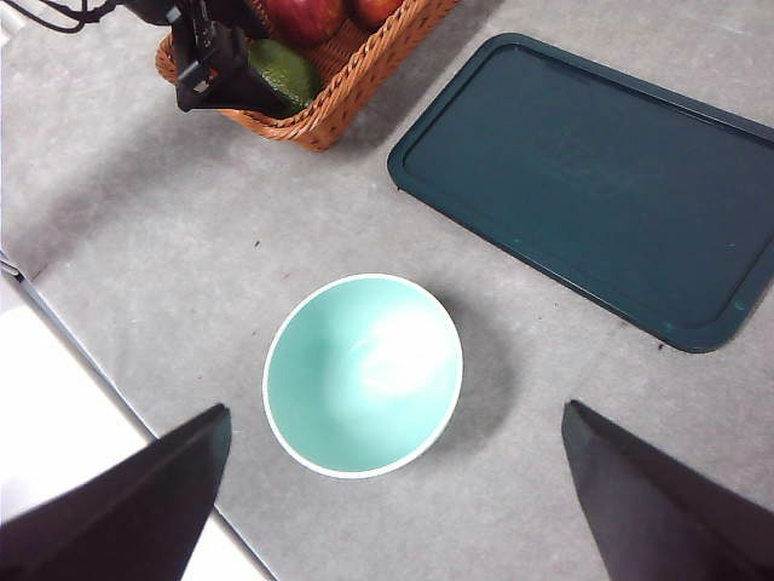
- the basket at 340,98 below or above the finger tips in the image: above
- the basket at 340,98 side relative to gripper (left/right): left
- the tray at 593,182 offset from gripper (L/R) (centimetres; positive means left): -13.7
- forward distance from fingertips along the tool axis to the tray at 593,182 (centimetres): 27.9
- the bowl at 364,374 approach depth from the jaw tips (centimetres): 22.1
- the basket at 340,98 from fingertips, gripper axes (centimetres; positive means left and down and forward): [4.1, -5.7, 31.8]
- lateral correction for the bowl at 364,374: left
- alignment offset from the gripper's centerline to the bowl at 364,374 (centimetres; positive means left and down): [2.2, 11.7]
